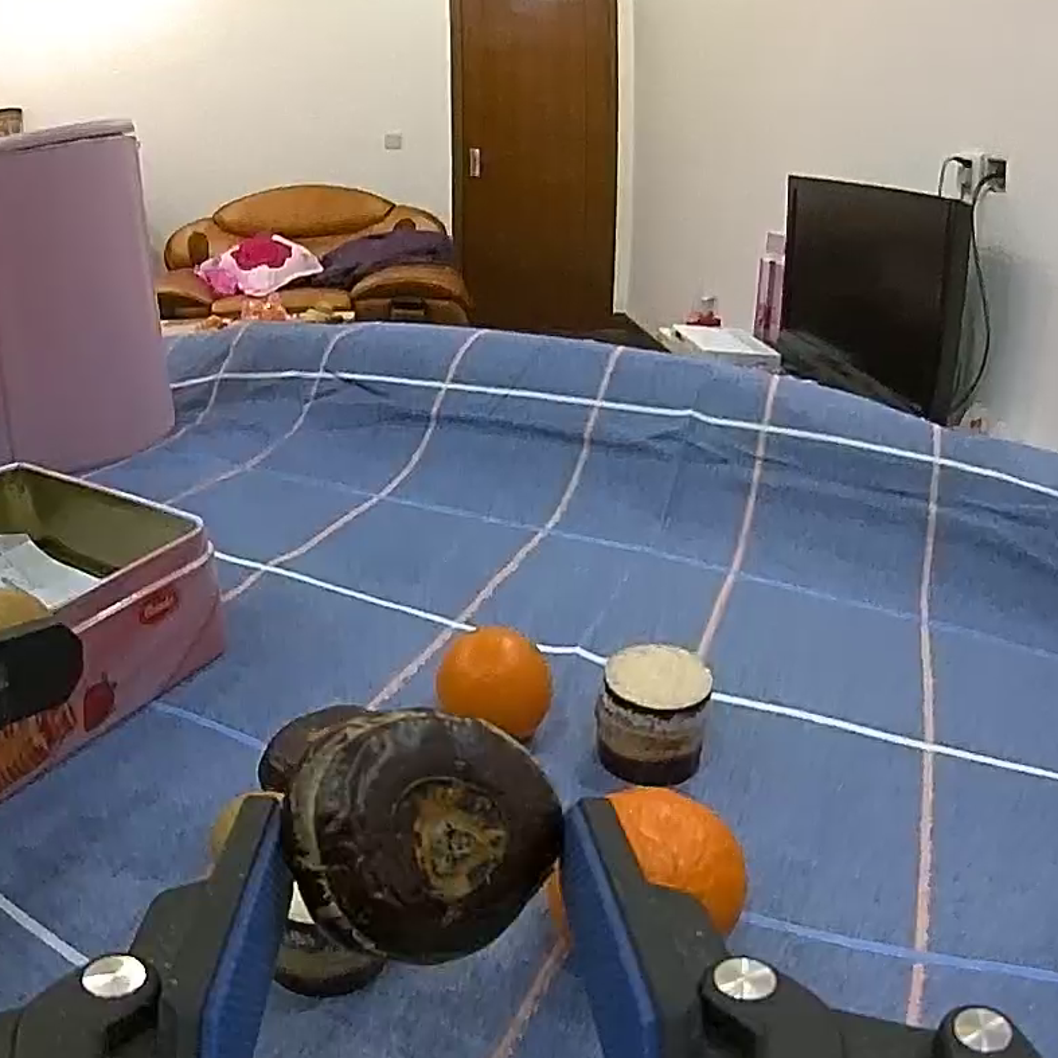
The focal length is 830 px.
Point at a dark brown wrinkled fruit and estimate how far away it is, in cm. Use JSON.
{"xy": [422, 835], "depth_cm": 10.8}
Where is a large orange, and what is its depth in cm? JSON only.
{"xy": [496, 678], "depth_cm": 24.2}
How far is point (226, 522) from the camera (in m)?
0.40
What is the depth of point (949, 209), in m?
1.18
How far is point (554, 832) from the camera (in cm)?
11.6
